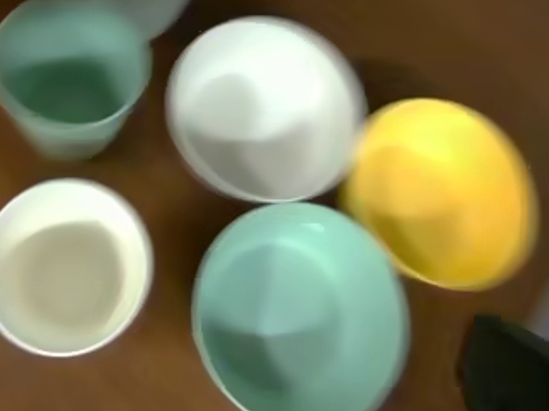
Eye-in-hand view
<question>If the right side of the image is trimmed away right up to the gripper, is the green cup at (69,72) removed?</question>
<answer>No</answer>
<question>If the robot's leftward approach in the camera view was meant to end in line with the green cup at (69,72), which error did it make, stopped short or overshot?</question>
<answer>Stopped short</answer>
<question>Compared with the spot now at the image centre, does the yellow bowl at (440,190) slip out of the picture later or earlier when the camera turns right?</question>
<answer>Later</answer>
